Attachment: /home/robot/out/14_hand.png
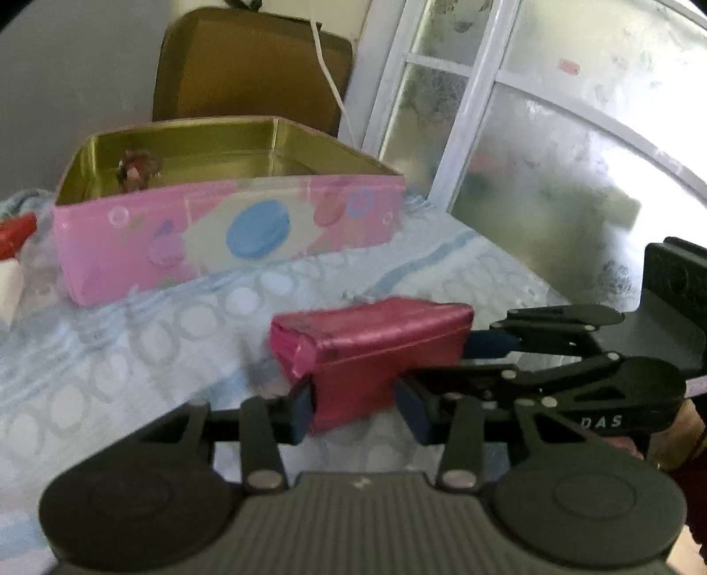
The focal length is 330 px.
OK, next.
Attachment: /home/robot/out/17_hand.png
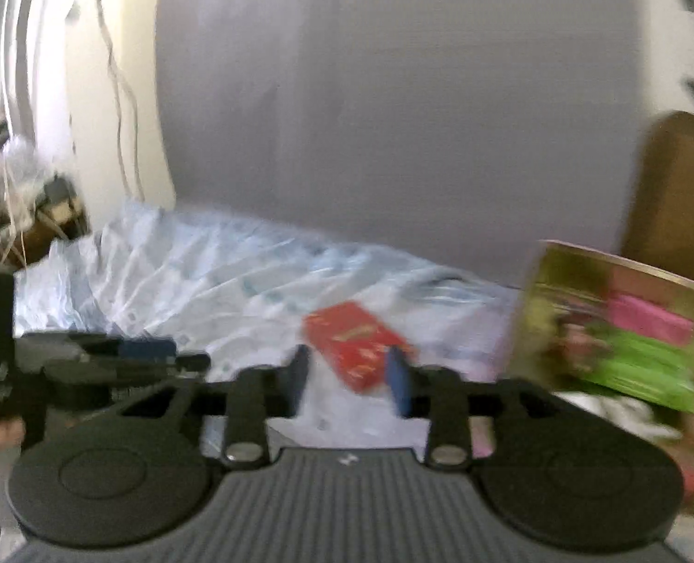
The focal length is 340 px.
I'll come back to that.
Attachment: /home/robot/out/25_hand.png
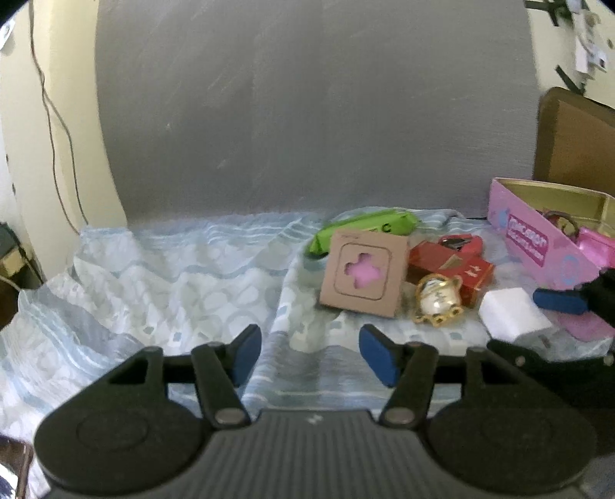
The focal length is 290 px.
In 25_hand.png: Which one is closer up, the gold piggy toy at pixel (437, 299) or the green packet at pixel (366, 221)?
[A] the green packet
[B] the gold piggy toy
[B]
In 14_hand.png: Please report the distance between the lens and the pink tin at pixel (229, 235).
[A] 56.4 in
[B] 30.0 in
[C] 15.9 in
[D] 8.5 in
[D]
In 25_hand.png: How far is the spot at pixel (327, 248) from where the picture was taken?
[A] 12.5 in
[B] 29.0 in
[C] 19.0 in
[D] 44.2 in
[A]
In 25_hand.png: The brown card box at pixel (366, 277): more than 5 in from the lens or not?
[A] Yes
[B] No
[A]
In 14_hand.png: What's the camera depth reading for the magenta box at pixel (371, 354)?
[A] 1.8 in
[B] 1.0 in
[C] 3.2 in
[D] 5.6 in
[D]
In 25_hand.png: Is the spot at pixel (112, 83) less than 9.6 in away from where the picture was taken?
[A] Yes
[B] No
[B]
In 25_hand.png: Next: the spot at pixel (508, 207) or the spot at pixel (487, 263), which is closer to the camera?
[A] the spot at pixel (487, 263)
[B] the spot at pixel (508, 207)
[A]
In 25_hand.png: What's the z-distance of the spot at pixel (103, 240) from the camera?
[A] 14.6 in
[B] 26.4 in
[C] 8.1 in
[A]
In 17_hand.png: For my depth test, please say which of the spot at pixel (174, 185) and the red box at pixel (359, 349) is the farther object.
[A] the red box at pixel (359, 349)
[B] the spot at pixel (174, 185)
[B]
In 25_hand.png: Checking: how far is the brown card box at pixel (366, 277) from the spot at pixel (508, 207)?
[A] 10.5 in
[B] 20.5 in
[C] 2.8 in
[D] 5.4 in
[A]
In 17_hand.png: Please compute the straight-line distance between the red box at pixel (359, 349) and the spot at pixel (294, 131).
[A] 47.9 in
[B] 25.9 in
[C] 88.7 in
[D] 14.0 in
[D]
